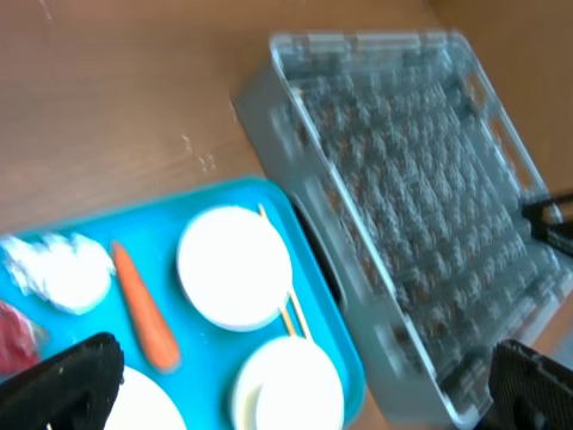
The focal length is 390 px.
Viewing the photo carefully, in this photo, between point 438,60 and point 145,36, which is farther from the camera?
point 438,60

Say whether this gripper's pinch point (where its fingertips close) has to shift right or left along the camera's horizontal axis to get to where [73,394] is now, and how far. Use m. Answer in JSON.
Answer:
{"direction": "left", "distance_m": 0.046}

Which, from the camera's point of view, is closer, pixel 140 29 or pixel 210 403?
pixel 210 403

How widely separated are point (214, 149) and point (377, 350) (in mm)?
314

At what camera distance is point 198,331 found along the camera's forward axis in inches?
15.72

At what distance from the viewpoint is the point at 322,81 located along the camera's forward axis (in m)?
0.590

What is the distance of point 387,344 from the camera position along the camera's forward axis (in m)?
0.441

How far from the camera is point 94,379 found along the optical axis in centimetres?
8.6

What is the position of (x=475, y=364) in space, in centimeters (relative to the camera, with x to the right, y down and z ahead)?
(25.5, 20.2, 50.5)

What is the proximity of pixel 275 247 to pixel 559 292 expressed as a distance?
0.500 m

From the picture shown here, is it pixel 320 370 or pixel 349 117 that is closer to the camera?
pixel 320 370

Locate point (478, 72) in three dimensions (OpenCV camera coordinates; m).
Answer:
(0.371, -0.276, 0.728)

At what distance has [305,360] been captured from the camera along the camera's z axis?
397 millimetres

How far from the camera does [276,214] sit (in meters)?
0.497

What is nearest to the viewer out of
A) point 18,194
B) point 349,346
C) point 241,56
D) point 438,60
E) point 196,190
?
point 18,194

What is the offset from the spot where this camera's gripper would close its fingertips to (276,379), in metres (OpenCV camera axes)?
(-0.014, 0.125, 0.280)

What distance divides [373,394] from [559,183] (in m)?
0.660

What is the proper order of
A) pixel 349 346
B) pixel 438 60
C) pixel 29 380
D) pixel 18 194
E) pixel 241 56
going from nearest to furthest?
pixel 29 380 < pixel 18 194 < pixel 349 346 < pixel 241 56 < pixel 438 60

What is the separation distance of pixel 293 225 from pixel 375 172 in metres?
0.178

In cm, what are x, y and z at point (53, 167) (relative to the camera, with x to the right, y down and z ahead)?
(-22.8, -4.6, 39.0)

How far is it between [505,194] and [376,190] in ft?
1.069

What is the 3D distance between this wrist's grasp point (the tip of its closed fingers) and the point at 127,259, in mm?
322

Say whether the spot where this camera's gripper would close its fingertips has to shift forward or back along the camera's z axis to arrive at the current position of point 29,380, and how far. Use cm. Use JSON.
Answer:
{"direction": "back", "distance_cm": 2.6}

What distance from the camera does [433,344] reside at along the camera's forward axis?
534 mm

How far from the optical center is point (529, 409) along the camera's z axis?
77 mm

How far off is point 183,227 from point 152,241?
37mm

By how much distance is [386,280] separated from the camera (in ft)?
1.382
